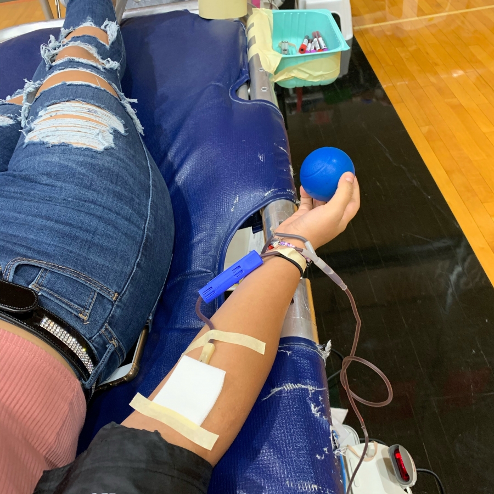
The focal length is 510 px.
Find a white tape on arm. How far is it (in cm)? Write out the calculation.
Pixel: (228, 339)
Edges: (193, 341), (264, 343)
Span in the image = √((264 - 193)² + (343 - 341)²) = 71 px
Actual span ≈ 6.8 cm
Distance from the camera = focal length · actual span / span in the image = 510 · 6.8 / 71 = 48.8 cm
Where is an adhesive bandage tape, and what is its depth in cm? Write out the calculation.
Pixel: (175, 421)
Edges: (132, 399), (214, 442)
Span in the image = √((214 - 132)² + (442 - 399)²) = 93 px
Actual span ≈ 8.0 cm
Distance from the camera = focal length · actual span / span in the image = 510 · 8.0 / 93 = 43.9 cm
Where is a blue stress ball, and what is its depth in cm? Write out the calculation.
Pixel: (324, 172)
Edges: (307, 193), (341, 150)
Span in the image = √((341 - 307)² + (193 - 150)²) = 55 px
Actual span ≈ 6.7 cm
Distance from the camera = focal length · actual span / span in the image = 510 · 6.7 / 55 = 62.1 cm
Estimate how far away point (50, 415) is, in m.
0.458
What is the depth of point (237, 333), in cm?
48.5
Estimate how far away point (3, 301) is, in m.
0.466
